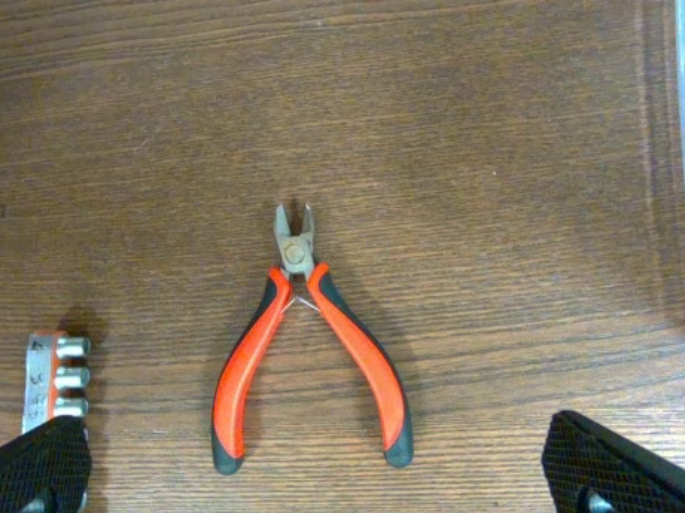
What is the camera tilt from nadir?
11°
